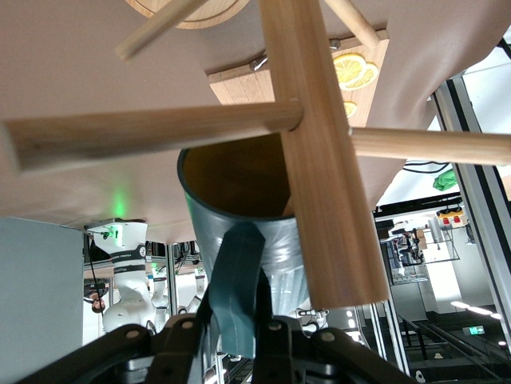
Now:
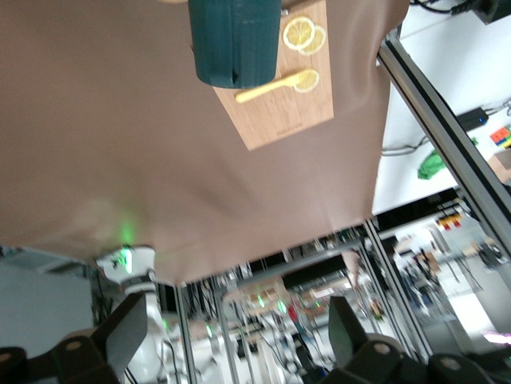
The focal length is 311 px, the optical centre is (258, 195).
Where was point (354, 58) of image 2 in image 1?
[404, 93]
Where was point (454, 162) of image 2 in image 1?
[492, 262]
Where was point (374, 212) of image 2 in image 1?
[378, 204]
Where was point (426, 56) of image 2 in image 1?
[488, 92]
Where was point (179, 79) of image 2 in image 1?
[187, 99]
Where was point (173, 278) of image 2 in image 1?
[165, 239]
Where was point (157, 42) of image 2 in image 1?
[162, 65]
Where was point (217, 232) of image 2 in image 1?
hidden
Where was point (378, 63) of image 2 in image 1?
[429, 99]
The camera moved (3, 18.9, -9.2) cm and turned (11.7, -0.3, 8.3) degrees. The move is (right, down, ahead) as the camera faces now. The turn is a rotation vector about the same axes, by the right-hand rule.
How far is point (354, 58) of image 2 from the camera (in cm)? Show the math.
Match in image 1: (404, 93)
Lens distortion: small
Without the rotation = (404, 93) rotated by (-11.7, 0.3, -8.3) degrees = (388, 141)
Parallax in y = 141 - 58 = 83 px
Pixels from centre = 141 - 195 = -54 px
Depth = (focal length * move down - pixels from centre * move ahead) / parallax = (311 * 18.9 - (-54) * (-9.2)) / 83 = (5877.9 - 496.8) / 83 = 5381.1 / 83 = 64.8 cm
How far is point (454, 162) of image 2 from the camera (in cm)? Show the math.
Match in image 1: (492, 262)
Lens distortion: small
Without the rotation = (492, 262) rotated by (-11.7, 0.3, -8.3) degrees = (520, 295)
Parallax in y = 295 - 162 = 133 px
Pixels from centre = 295 - 195 = 100 px
Depth = (focal length * move down - pixels from centre * move ahead) / parallax = (311 * 18.9 - 100 * (-9.2)) / 133 = (5877.9 - (-920)) / 133 = 6797.9 / 133 = 51.1 cm
